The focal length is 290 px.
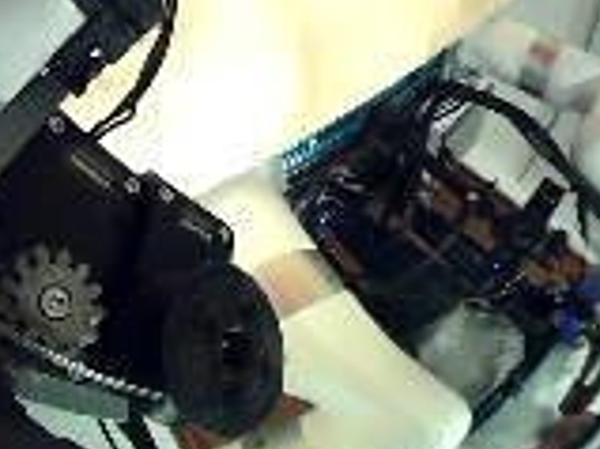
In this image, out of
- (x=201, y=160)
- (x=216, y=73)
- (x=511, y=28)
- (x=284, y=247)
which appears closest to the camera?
(x=216, y=73)

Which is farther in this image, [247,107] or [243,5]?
[247,107]

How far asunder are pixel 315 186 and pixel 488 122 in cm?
137.4

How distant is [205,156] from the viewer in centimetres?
21.0

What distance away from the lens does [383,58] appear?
236 mm

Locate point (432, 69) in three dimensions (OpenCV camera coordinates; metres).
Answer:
(0.221, -0.218, 0.395)

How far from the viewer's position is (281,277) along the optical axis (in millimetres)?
227

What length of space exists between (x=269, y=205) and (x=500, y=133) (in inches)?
61.28

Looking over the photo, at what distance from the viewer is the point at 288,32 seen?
0.158 meters

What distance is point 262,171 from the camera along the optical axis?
0.276m

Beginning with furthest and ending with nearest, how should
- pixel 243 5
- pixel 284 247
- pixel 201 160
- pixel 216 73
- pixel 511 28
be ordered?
pixel 511 28, pixel 284 247, pixel 201 160, pixel 216 73, pixel 243 5

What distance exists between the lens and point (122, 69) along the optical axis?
0.122 meters

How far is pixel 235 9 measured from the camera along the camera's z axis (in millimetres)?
127

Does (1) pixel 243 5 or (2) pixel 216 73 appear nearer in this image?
(1) pixel 243 5

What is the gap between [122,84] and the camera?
130mm

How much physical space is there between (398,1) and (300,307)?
256 millimetres

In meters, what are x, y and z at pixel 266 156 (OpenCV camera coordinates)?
(-0.029, -0.057, 0.248)

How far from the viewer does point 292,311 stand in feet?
0.710

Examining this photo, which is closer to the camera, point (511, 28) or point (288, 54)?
point (288, 54)

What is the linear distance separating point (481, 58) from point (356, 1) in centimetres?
31.8

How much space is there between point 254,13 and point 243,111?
74 millimetres

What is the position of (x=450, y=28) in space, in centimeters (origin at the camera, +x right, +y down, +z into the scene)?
(19.5, -20.6, 27.0)

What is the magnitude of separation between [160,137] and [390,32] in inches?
8.55
